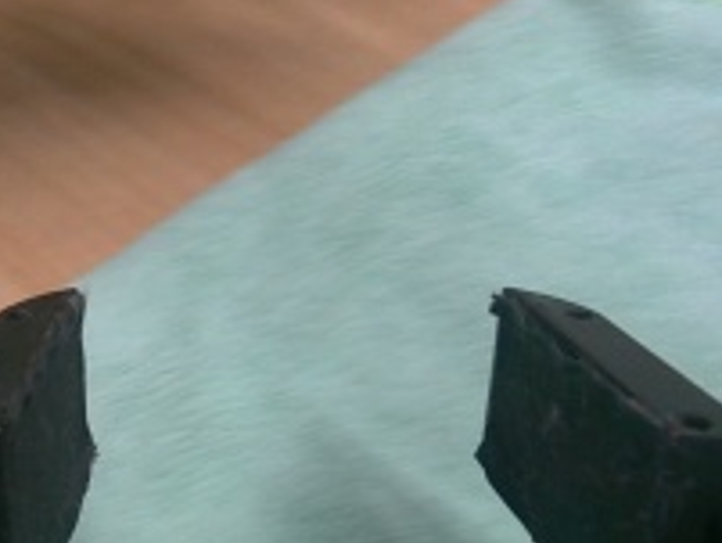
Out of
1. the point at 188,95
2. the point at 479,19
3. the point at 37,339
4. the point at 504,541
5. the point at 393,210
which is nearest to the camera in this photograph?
the point at 37,339

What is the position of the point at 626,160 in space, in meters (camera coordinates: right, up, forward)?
(0.062, 0.026, 0.200)

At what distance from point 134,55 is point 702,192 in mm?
153

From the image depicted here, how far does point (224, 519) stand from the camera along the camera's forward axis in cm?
13.6

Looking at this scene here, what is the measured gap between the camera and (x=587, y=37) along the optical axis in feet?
0.745

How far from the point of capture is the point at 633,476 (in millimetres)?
75

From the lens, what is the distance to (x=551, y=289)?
0.174m

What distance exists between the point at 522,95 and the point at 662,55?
3.7cm

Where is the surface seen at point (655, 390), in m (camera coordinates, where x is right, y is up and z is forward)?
(0.027, -0.011, 0.078)

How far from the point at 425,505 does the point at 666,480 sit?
7.4cm

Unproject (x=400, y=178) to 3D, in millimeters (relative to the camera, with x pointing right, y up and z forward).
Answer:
(9, 22, 194)

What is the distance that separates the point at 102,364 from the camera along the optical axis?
0.156 metres

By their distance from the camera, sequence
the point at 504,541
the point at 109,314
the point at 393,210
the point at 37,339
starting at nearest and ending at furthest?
the point at 37,339 → the point at 504,541 → the point at 109,314 → the point at 393,210

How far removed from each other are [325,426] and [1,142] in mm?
122

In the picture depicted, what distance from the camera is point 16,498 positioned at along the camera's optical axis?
0.064 meters

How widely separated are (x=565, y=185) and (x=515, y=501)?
11.4 cm

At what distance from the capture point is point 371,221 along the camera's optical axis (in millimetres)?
185

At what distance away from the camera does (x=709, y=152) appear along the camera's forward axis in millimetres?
202

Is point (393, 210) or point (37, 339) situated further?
point (393, 210)

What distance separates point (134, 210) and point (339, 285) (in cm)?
5.5

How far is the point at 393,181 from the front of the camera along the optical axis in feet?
0.634

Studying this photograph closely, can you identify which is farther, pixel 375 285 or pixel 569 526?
pixel 375 285

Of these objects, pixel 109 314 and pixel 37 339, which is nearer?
pixel 37 339
